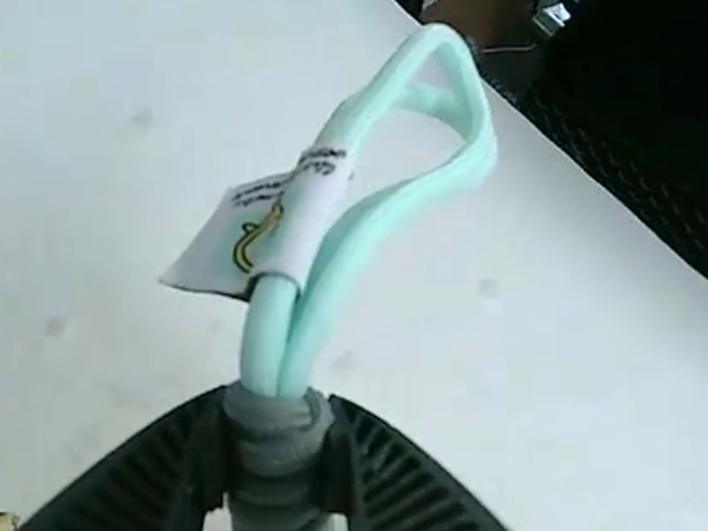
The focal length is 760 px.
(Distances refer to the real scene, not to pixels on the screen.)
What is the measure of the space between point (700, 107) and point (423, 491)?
1.853ft

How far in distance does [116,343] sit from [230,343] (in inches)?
2.26

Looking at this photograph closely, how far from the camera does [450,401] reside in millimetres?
410

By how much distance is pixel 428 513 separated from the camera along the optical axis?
103mm

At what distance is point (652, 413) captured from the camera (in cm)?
43.9

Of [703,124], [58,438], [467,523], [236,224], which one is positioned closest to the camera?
[467,523]

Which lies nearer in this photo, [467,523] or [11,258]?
[467,523]

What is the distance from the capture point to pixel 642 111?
0.64 meters

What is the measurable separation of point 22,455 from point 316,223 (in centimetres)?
27.6

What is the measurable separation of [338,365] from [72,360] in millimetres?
135

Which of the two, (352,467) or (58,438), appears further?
(58,438)

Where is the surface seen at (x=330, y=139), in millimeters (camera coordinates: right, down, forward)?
(-4, -22, 136)

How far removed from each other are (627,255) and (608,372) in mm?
84

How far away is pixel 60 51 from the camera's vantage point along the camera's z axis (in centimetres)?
45.3

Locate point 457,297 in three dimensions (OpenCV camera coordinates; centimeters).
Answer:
(5.9, 1.9, 44.2)

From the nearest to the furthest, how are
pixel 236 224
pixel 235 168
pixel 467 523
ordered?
pixel 467 523 < pixel 236 224 < pixel 235 168

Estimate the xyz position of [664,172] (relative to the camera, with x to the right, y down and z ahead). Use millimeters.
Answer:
(251, -75, 642)

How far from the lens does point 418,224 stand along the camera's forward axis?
1.510ft

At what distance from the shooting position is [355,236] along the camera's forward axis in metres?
0.13

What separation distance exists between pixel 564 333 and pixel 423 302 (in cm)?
8.5

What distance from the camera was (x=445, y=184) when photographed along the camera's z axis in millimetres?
149

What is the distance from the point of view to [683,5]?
0.57 meters

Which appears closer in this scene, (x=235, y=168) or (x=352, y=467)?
(x=352, y=467)
